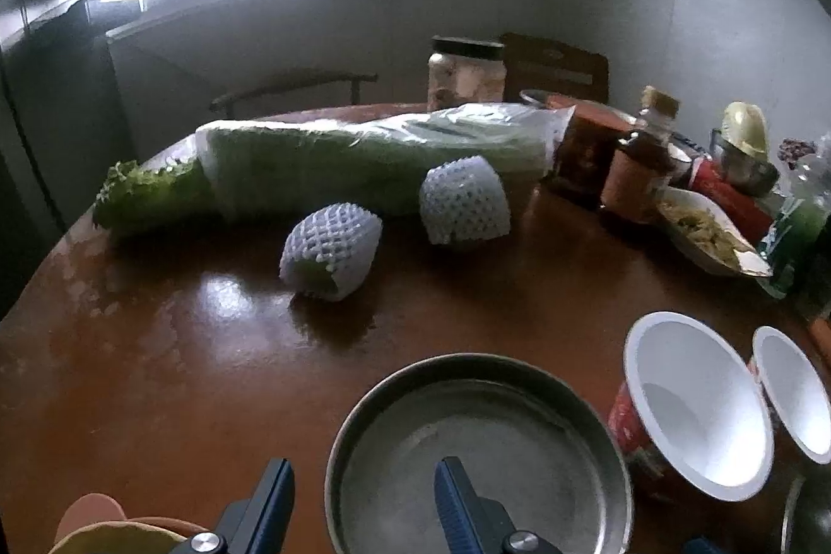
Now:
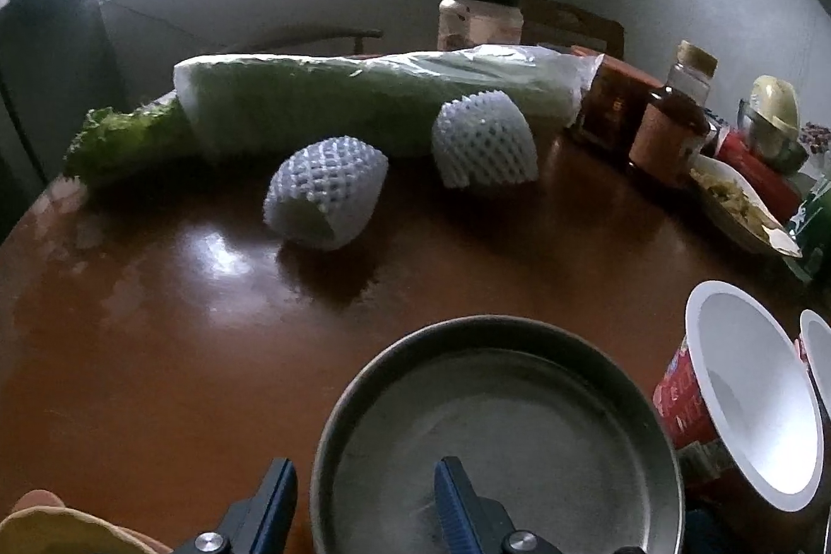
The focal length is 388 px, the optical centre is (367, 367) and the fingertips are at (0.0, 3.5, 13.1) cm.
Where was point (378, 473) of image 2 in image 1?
[375, 479]
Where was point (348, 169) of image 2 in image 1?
[349, 233]
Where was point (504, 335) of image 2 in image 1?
[477, 369]
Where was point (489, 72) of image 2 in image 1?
[470, 134]
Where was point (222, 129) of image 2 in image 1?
[239, 191]
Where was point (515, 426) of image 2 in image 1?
[486, 441]
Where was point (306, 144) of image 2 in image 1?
[314, 209]
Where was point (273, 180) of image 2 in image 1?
[287, 242]
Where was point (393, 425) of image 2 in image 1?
[388, 441]
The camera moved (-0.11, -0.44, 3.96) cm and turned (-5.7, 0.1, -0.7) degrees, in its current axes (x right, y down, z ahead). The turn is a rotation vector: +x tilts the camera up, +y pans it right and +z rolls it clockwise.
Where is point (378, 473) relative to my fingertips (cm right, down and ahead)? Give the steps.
Match in image 1: (375, 479)
Lens distortion: small
With the camera's turn undone = (375, 479) rotated by (5.7, -0.1, 0.7) degrees = (373, 438)
Disparity in y = 438 - 473 = -35 px
Pixels from centre = 438 - 367 = 71 px
Depth = (focal length × move down - pixels from centre × move ahead) / disparity = (388 × (-0.44) - 71 × 3.96) / (-35) = (-170.72 - 281.16) / (-35) = -451.88 / (-35) = 12.9 cm
Right of the camera = (x - centre x) × depth / focal length = (378 - 367) × 12.9 / 388 = 0.4 cm
Down from the camera = (y - centre y) × depth / focal length = (473 - 367) × 12.9 / 388 = 3.5 cm
From the fingertips = (right, down, depth) - fingertips = (0.4, 3.5, 12.9) - (0.0, 3.5, 13.1) = (0.4, 0.0, -0.2) cm
Between the fingers? yes
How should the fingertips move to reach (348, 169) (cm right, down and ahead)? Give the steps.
Match in image 1: (349, 233)
Lens distortion: too large to triangulate
Estimated depth ≈ 16.6 cm
Right of the camera ≈ -0.9 cm
Down from the camera ≈ -9.3 cm
From the fingertips = (right, down, depth) - fingertips = (-0.9, -9.3, 16.6) - (0.0, 3.5, 13.1) = (-0.9, -12.8, 3.5) cm
Between the fingers? no
